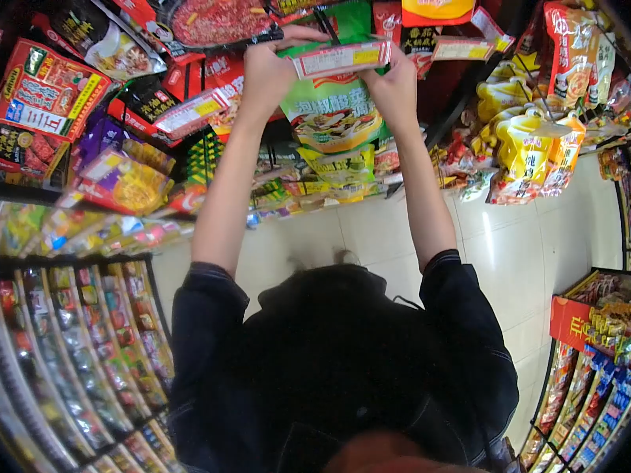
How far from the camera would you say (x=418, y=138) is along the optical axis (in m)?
0.283

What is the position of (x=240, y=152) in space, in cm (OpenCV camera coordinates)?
(-9.4, -10.5, 28.0)

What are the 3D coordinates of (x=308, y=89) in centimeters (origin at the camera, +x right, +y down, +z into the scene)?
(-0.8, -20.1, 28.8)

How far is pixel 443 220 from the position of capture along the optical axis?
34.5cm

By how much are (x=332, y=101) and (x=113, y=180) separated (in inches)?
20.39

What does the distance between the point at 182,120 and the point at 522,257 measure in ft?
6.174

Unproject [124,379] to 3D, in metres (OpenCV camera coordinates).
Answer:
(-1.201, 0.921, 0.969)

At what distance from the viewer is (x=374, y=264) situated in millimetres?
1579

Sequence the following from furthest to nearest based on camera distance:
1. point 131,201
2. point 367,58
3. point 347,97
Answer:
point 131,201, point 347,97, point 367,58

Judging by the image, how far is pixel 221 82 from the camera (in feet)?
1.121

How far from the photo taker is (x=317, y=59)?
0.205 meters

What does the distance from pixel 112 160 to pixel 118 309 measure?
4.911 feet

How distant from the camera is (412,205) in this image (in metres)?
0.358

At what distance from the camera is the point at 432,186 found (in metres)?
0.319

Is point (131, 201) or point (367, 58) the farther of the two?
point (131, 201)

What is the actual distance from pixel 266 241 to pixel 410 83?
1.339m

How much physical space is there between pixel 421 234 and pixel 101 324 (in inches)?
68.21

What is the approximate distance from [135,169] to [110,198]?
116 millimetres

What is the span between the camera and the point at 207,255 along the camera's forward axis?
32.3 centimetres

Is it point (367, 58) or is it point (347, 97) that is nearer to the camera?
point (367, 58)

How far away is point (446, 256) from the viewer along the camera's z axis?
0.359 meters

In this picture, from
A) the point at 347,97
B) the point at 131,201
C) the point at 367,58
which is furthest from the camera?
the point at 131,201
